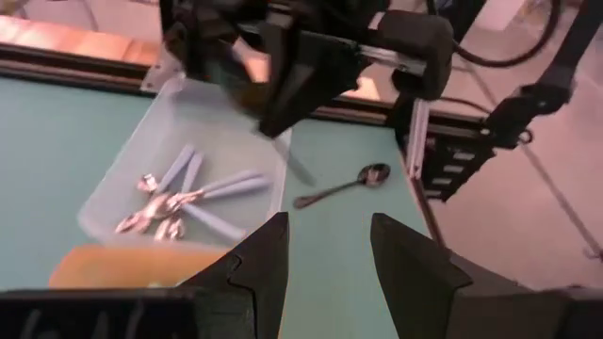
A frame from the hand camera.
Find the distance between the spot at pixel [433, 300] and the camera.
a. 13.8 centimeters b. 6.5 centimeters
b.
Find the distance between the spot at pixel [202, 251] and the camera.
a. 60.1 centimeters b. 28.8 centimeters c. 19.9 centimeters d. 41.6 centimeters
b.
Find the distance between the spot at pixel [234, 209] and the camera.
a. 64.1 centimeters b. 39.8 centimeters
b.
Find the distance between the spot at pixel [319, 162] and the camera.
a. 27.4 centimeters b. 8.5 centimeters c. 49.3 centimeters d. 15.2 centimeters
c.
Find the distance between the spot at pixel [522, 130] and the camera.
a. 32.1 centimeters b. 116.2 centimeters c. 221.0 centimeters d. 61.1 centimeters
d.
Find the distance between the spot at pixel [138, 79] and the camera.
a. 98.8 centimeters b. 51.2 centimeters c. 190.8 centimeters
b.
